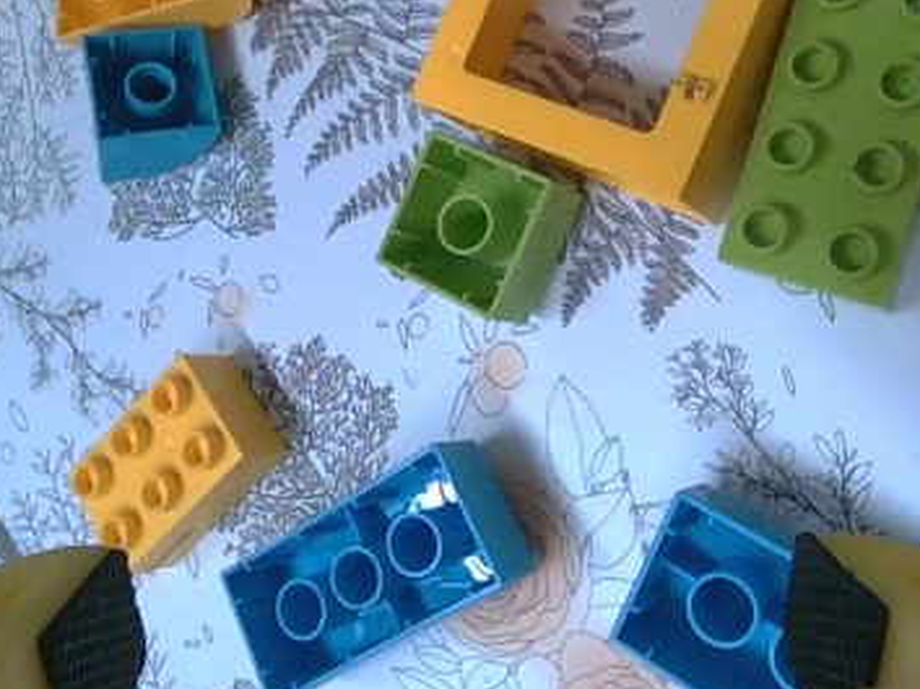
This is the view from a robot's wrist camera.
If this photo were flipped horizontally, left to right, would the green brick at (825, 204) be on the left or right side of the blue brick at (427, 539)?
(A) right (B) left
(B)
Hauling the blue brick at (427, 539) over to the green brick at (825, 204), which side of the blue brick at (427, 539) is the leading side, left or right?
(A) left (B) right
(B)
